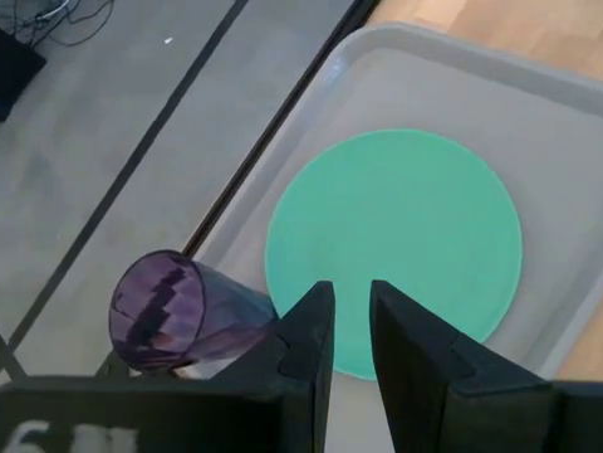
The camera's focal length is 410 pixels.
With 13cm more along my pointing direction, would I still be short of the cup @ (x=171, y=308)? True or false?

true

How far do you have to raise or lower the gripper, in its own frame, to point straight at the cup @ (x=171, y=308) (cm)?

down 12.7

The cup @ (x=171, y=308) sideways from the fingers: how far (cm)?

left 13.0

